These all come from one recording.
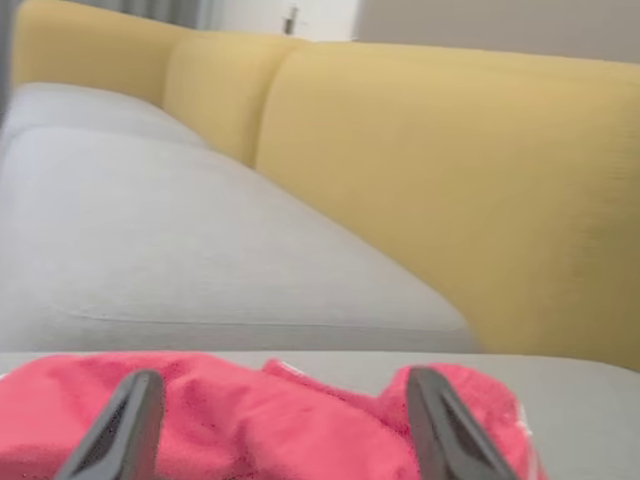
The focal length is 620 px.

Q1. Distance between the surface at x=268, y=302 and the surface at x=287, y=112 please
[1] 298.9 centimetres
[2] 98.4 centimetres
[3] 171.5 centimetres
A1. 2

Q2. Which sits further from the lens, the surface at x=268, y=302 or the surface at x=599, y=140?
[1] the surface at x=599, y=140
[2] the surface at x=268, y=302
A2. 1

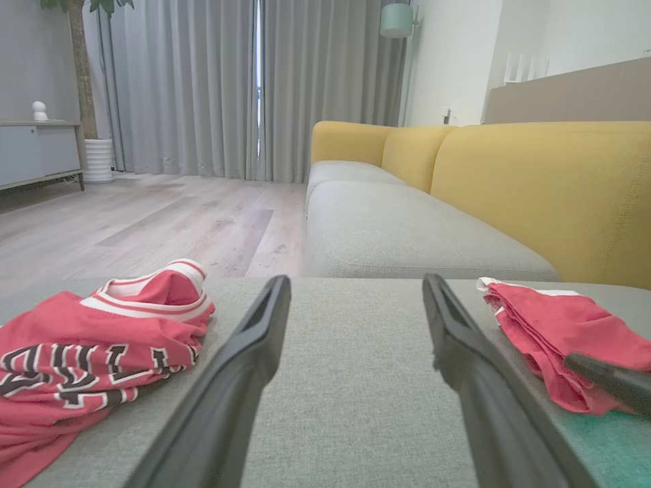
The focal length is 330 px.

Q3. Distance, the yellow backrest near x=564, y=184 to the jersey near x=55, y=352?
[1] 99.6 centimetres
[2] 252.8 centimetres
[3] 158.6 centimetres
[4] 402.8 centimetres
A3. 1

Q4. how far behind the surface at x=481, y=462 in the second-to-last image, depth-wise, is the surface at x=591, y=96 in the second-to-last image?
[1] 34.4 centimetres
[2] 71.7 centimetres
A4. 2

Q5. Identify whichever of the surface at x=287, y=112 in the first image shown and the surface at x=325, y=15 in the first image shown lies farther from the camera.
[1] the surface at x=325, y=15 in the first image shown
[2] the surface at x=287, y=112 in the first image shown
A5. 1

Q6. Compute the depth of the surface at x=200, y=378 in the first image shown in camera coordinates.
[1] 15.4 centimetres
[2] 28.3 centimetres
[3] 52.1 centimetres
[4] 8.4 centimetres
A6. 2

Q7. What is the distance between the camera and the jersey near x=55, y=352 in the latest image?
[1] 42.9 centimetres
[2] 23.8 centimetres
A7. 2

